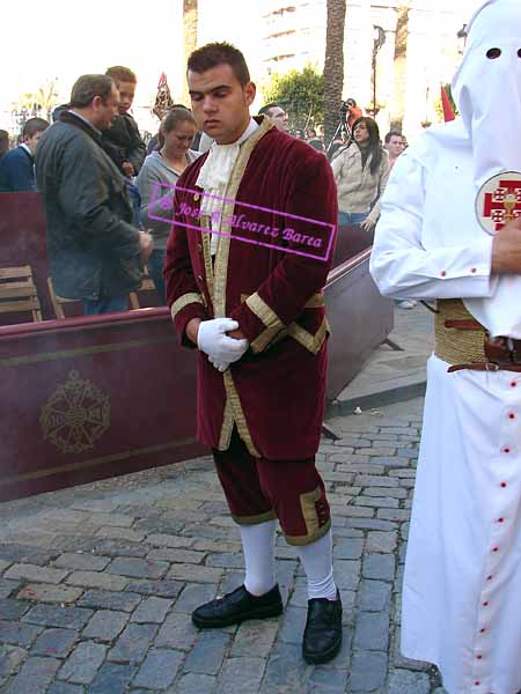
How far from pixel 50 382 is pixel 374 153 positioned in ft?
15.6

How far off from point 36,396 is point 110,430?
467mm

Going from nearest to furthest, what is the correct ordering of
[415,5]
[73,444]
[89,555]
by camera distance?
1. [89,555]
2. [73,444]
3. [415,5]

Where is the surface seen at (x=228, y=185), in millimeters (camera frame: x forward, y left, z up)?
(2381, 101, 513)

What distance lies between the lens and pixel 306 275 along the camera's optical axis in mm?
2277

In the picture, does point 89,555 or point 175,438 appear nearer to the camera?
point 89,555

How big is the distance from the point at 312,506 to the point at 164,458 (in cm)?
198

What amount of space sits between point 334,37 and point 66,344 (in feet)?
33.2

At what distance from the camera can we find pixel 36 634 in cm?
278

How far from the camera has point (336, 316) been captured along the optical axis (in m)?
5.27

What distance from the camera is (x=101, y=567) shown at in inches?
128

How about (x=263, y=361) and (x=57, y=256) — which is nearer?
(x=263, y=361)

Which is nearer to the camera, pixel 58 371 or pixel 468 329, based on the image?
pixel 468 329

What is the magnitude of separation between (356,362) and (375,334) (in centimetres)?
69

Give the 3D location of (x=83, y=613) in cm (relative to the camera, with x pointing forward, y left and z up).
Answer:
(291, 69, -104)

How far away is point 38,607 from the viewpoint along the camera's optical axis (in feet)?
9.68

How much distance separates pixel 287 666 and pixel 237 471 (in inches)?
27.0

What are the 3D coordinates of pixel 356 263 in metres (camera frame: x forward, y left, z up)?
(5.68, -0.72, 0.64)

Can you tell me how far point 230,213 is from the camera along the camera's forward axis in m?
2.37

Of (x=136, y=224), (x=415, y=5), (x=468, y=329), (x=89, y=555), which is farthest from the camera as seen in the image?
(x=415, y=5)

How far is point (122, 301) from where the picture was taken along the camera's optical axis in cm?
461

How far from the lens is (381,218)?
6.86 feet

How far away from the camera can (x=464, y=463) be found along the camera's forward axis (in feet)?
6.56
